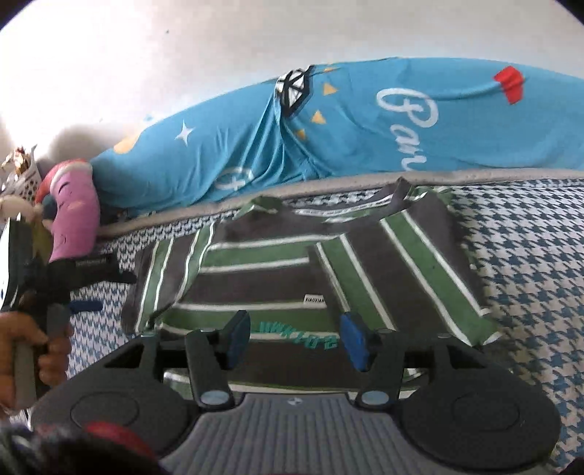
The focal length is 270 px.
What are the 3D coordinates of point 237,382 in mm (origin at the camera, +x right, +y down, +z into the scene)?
(-50, 109, 211)

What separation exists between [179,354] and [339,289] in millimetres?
193

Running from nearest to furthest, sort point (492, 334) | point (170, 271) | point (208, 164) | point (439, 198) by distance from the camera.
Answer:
point (492, 334) → point (439, 198) → point (170, 271) → point (208, 164)

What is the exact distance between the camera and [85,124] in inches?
20.31

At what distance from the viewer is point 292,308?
255 mm

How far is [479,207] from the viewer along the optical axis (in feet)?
0.902

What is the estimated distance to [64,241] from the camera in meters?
0.398

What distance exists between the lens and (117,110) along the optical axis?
485 millimetres

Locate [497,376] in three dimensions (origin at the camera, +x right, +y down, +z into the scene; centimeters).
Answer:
(5.5, 3.3, 5.4)

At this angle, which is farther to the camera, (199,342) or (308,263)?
(308,263)

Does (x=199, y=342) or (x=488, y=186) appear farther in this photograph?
(x=488, y=186)

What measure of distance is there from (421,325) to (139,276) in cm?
38.3

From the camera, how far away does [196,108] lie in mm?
408

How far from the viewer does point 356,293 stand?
0.809ft

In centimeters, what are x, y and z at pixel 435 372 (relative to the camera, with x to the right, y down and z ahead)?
(3.8, 3.2, 6.2)

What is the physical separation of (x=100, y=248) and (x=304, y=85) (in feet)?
1.713

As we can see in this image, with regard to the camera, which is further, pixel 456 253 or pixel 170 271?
pixel 170 271

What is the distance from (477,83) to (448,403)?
0.408 meters

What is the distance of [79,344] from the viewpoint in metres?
0.297

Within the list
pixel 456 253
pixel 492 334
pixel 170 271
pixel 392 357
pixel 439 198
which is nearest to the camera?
pixel 392 357

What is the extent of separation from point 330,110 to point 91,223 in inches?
19.86

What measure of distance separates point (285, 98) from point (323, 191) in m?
0.151

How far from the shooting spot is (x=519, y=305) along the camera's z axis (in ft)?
0.597
